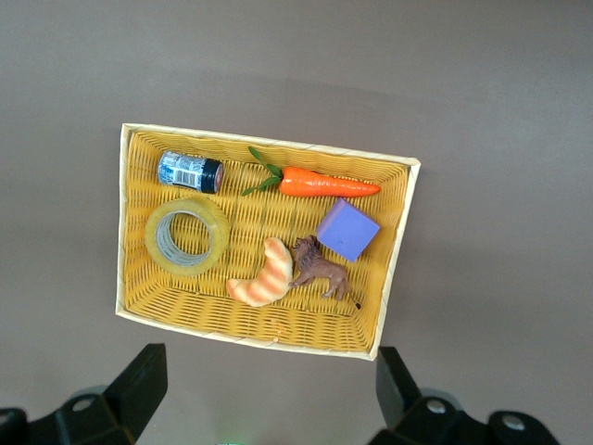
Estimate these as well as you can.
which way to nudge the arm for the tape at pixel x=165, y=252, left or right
From what I can see, left.
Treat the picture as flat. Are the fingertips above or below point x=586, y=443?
The fingertips appear above point x=586, y=443 in the picture.
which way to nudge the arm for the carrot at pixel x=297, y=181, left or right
From what I can see, right.
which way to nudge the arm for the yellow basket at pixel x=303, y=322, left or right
From what I can see, right.
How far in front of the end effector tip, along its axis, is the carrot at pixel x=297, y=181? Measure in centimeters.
Estimated 34.1 cm.
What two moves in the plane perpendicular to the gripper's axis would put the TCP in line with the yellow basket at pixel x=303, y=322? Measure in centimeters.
Move the gripper 2.1 cm to the right and 13.6 cm down.
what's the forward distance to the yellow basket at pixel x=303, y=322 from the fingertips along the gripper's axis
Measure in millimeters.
About 375 mm along the axis.
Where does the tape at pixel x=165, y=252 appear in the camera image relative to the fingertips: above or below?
In the camera image, the tape at pixel x=165, y=252 is above the fingertips.
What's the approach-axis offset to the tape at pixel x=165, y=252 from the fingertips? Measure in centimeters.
About 36.1 cm along the axis.
